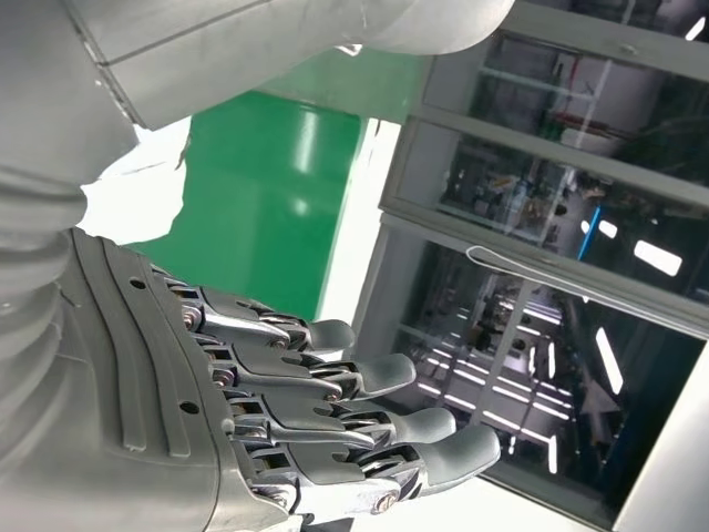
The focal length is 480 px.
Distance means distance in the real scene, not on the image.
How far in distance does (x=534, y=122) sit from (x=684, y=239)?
41.23 inches

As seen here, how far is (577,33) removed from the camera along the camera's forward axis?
8.321 ft

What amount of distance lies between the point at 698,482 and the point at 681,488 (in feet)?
0.291

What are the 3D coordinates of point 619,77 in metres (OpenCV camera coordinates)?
(1.453, -1.035, 2.497)

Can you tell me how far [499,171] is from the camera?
9.139ft

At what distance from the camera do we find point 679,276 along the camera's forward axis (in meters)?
2.443

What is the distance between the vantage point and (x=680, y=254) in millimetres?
2433

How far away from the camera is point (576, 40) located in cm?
254.7

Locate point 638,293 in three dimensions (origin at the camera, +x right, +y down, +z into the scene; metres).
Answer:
(1.535, 0.147, 2.450)

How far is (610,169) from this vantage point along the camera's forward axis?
2.494 m

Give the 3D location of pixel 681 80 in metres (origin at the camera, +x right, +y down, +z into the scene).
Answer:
(1.717, -0.975, 2.360)

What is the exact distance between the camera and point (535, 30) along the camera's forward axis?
263.0 centimetres

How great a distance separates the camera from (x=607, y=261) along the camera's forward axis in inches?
102.51

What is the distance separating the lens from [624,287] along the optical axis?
97.48 inches
